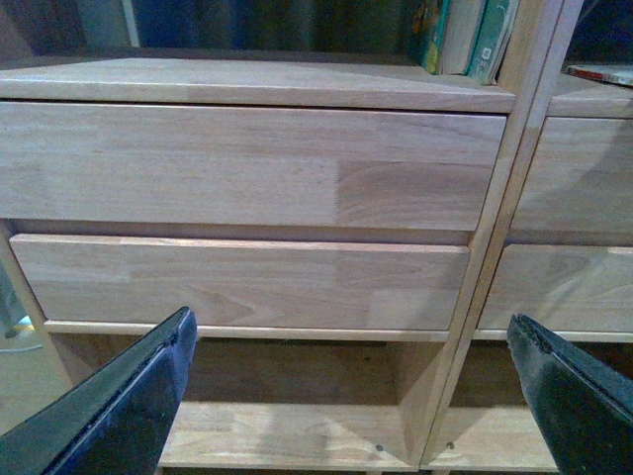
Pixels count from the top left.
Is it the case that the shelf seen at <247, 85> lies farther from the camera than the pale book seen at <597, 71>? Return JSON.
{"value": false}

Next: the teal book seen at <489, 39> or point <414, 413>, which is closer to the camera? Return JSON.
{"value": "teal book seen at <489, 39>"}

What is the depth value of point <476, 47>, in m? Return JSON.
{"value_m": 0.434}

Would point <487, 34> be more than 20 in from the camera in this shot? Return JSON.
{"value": false}

